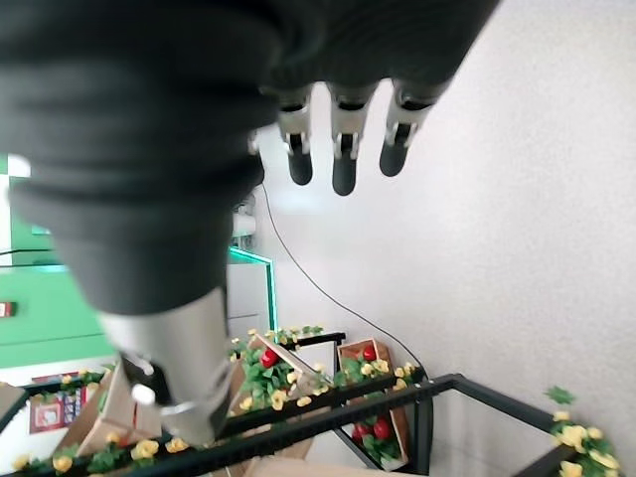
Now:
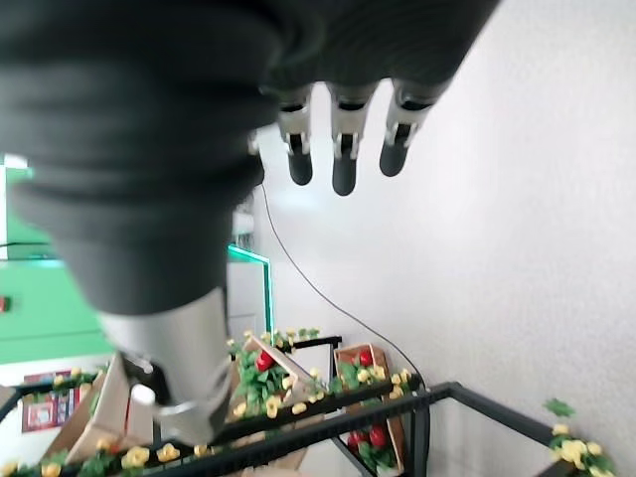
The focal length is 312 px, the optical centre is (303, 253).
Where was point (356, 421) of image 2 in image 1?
[360, 412]
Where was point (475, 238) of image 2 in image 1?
[475, 231]
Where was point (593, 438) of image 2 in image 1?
[594, 423]
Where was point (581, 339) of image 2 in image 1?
[581, 327]
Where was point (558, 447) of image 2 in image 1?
[559, 433]
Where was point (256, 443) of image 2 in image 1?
[263, 434]
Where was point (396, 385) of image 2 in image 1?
[399, 378]
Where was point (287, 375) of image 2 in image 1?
[292, 370]
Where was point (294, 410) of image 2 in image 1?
[299, 403]
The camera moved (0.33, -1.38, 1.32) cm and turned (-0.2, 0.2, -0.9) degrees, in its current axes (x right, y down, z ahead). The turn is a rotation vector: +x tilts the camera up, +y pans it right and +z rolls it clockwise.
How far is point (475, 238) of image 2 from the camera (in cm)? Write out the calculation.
Match in image 1: (475, 231)
Lens distortion: small
Corrected for the turn = (475, 231) rotated by (0.2, -0.2, 0.9) degrees = (474, 233)
Shift in y = 233 − 238 = -5 px, too small to triangulate
Estimated depth ≈ 81.4 cm
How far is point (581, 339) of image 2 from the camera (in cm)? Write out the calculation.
Match in image 1: (581, 327)
Lens distortion: small
Corrected for the turn = (581, 327) rotated by (0.2, -0.2, 0.9) degrees = (578, 330)
Shift in y = 330 − 339 = -9 px, too small to triangulate
Estimated depth ≈ 61.2 cm
